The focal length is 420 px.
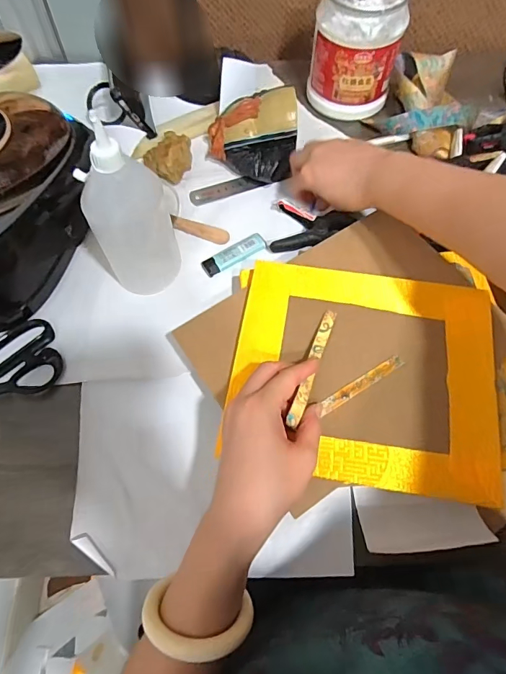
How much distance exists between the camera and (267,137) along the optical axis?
0.513m

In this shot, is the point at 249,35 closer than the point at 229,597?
No

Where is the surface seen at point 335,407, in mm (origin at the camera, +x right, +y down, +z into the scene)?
(73, 62, 373)

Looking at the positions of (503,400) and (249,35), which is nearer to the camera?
(503,400)

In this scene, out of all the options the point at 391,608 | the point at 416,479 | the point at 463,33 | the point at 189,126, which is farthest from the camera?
the point at 463,33

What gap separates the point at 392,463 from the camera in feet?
1.159

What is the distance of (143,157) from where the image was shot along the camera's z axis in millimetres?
547

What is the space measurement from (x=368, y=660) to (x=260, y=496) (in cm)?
10.6

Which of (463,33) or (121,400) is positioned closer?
(121,400)

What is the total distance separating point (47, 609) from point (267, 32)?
3.975 feet

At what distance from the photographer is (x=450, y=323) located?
398 millimetres

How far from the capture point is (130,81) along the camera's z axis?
63.9cm

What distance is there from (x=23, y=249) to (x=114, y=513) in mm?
297

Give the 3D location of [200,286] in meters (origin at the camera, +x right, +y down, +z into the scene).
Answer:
(-0.061, -0.058, 0.486)

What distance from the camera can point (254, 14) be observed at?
63.9 cm

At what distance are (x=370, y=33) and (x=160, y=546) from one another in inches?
23.56

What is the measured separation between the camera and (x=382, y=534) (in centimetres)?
35.8

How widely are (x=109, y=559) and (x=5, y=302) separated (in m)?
0.284

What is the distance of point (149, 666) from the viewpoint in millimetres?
300

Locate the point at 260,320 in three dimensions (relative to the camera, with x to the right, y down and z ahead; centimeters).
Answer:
(0.7, -1.6, 41.1)

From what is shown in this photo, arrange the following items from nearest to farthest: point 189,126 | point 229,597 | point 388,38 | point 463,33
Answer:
point 229,597 < point 388,38 < point 189,126 < point 463,33

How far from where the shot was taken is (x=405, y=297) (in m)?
0.411

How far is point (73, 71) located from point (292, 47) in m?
0.351
